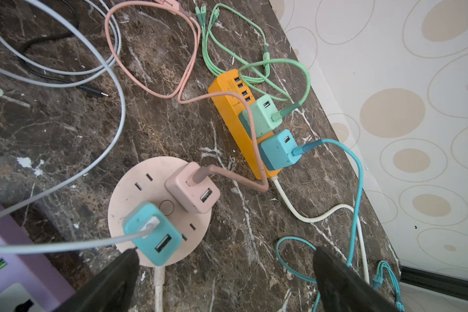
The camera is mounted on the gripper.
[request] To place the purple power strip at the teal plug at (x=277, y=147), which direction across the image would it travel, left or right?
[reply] right
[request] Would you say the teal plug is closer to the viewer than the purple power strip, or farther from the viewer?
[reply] farther
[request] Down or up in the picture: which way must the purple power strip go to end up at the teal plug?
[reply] up
